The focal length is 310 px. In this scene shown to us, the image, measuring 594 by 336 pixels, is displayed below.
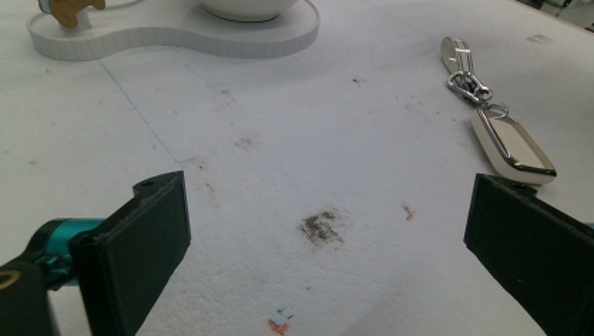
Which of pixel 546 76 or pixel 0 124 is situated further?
pixel 546 76

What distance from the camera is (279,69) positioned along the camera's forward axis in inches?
10.49

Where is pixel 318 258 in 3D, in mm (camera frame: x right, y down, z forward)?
(11, 45, 154)

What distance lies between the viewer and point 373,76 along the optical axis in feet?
0.94

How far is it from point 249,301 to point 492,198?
103 mm

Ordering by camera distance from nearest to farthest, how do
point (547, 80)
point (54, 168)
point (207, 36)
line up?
1. point (54, 168)
2. point (207, 36)
3. point (547, 80)

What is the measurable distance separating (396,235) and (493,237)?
85 millimetres

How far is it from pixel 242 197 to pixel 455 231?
0.407ft

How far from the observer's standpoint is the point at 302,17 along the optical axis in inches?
12.45

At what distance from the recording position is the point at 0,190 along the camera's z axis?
0.15 metres

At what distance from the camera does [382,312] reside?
0.14 meters

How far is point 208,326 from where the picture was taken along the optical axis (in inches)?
4.93

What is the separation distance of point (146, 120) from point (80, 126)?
3.7 cm

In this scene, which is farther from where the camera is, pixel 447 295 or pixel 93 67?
pixel 93 67

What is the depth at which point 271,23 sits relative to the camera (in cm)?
29.4

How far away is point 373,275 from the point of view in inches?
6.00

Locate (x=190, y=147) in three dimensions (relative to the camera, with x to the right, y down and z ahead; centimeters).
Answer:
(-6.5, -1.3, 18.9)

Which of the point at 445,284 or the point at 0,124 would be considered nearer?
the point at 445,284

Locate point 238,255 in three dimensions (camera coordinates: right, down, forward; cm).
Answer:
(-2.8, 4.2, 14.8)

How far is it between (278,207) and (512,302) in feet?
0.42

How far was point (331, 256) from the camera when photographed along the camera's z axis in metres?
0.16

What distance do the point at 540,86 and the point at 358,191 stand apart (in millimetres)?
289

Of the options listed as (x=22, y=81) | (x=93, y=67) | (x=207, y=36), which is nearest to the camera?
(x=22, y=81)
